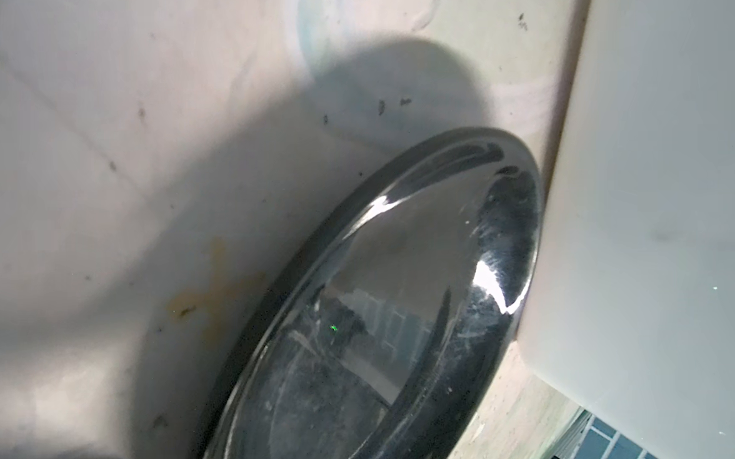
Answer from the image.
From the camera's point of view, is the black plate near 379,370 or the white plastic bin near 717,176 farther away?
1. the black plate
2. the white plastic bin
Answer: 2
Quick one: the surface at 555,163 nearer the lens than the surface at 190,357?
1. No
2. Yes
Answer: 1
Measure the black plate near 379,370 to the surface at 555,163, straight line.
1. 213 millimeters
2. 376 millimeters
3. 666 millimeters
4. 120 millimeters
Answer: 4
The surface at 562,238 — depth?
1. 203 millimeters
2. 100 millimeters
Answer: 1
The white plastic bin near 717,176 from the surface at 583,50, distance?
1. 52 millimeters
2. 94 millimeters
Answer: 1
